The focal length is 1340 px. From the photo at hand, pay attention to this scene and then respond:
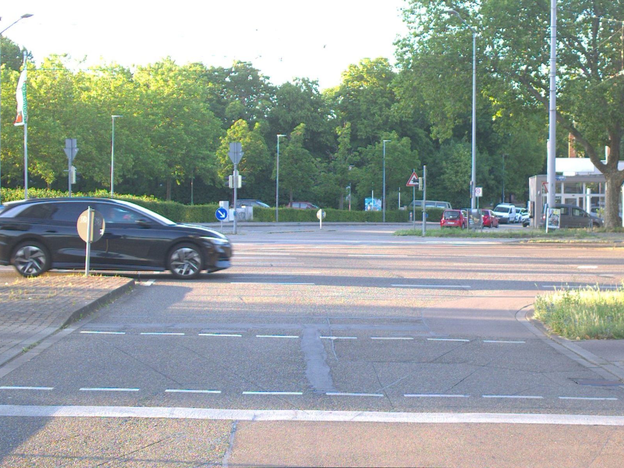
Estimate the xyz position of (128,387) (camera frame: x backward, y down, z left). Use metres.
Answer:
(-11.69, 1.34, 1.60)

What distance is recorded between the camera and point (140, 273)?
88.2 ft

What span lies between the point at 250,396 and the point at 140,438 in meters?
2.31

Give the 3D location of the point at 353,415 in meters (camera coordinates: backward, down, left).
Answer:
(-10.40, 1.40, -0.32)

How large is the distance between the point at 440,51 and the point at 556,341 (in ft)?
168

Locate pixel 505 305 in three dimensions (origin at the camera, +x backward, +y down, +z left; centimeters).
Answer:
(-2124, 114, -308)

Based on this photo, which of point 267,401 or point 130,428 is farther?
point 267,401

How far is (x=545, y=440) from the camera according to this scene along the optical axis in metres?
9.27

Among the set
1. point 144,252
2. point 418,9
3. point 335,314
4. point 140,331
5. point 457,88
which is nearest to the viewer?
point 140,331

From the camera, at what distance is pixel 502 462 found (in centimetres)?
848

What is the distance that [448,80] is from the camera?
223 ft

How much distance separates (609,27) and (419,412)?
59561 millimetres

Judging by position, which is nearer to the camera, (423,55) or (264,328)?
(264,328)

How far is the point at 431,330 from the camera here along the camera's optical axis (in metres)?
17.2

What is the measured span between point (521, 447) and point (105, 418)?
10.1 ft

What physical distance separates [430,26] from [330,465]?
63.3 metres

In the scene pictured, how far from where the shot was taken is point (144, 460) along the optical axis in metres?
8.30

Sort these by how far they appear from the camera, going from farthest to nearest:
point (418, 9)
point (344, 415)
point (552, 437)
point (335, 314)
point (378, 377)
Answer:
point (418, 9), point (335, 314), point (378, 377), point (344, 415), point (552, 437)

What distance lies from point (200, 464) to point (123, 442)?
822 mm

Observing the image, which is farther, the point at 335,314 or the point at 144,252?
the point at 144,252

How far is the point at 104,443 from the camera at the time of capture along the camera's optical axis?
8.90 m

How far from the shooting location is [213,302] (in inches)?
819

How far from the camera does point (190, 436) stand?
365 inches
